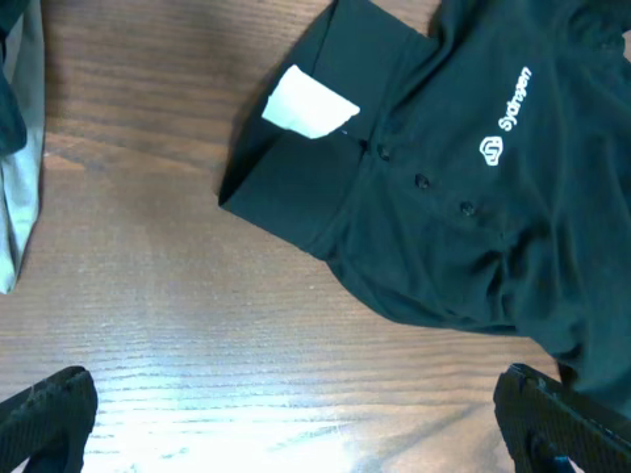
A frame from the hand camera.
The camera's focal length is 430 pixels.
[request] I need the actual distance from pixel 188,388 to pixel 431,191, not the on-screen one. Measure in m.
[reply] about 0.229 m
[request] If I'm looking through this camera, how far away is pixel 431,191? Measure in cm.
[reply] about 33.7 cm
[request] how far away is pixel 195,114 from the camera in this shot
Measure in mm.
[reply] about 291 mm
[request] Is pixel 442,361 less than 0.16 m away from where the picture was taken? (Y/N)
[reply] N
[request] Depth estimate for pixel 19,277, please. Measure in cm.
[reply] about 25.2 cm
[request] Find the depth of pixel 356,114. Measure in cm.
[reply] about 32.4 cm
